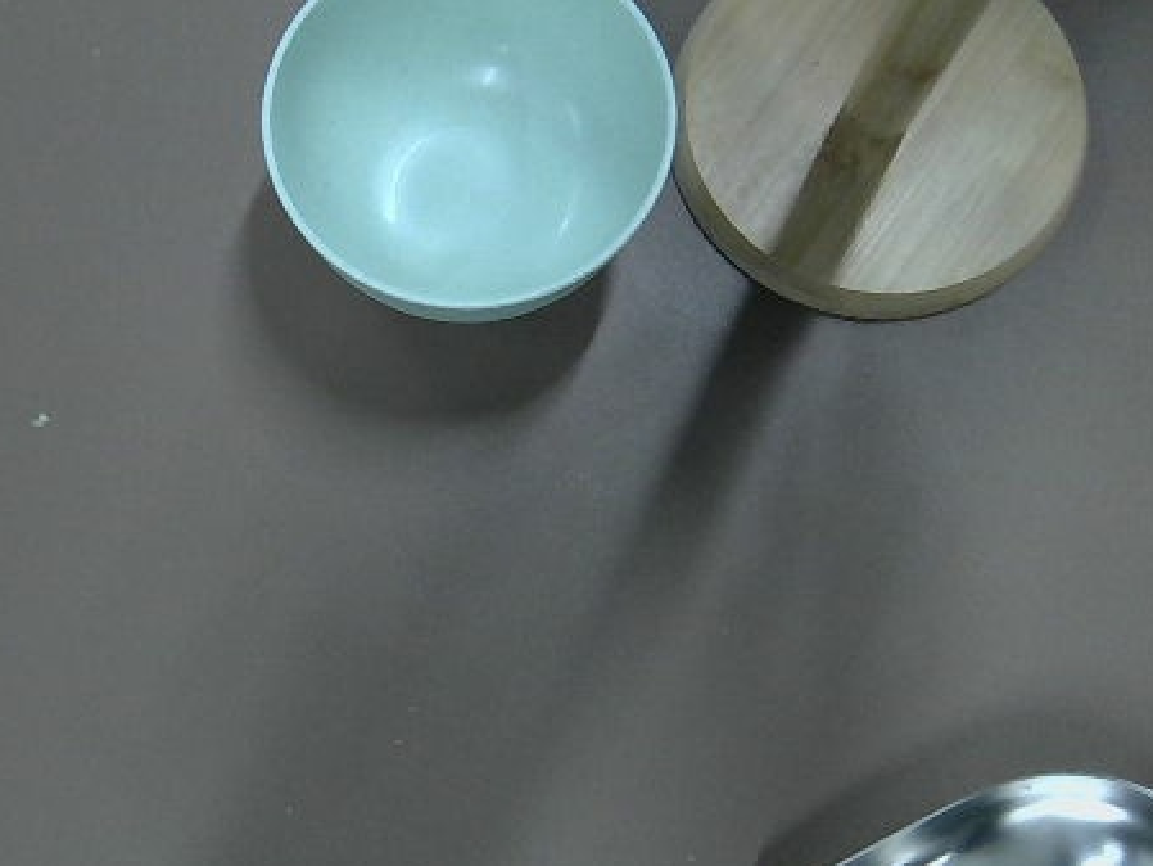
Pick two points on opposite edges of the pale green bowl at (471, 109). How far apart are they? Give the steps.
Real size ≈ 13.3 cm
Edge pixels: (265, 138), (674, 138)
Size in pixels = 674 - 265 = 409 px
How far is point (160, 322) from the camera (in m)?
0.436
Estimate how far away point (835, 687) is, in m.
0.405
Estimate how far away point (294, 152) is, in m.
0.399
